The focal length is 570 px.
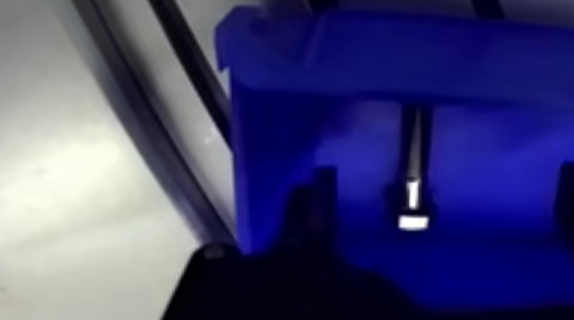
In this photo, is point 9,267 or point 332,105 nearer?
point 332,105

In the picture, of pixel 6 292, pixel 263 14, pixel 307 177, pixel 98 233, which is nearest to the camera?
pixel 263 14

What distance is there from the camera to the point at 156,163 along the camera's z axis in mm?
209

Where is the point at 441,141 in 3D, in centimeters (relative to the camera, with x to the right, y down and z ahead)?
(5.5, -0.6, 19.9)

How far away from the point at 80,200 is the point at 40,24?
72mm

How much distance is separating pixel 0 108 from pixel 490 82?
7.06 inches

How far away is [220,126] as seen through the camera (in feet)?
0.69

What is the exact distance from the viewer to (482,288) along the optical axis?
0.19m

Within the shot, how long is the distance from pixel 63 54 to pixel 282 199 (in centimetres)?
9.3

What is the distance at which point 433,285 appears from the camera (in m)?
0.19

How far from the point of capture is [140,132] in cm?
20.5

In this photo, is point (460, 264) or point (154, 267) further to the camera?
point (154, 267)

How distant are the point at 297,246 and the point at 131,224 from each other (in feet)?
0.37

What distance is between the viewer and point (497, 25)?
0.545 ft

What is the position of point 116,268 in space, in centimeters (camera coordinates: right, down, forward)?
(-7.3, 4.7, 23.3)

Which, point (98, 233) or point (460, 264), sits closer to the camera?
point (460, 264)

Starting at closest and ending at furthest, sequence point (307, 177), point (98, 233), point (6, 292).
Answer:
point (307, 177) < point (98, 233) < point (6, 292)

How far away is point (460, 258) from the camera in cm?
20.6

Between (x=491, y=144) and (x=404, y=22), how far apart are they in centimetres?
6.1

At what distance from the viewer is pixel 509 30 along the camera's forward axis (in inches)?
6.46

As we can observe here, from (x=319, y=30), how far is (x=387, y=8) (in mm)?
37

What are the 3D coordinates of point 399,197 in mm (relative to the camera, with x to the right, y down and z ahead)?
(42, 14, 209)

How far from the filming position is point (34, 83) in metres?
0.20
